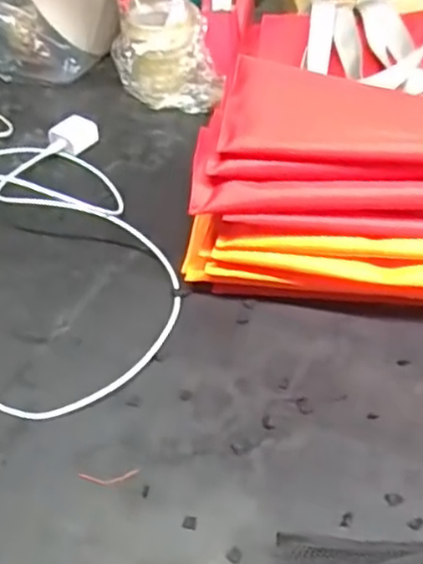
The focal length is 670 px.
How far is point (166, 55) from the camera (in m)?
0.822
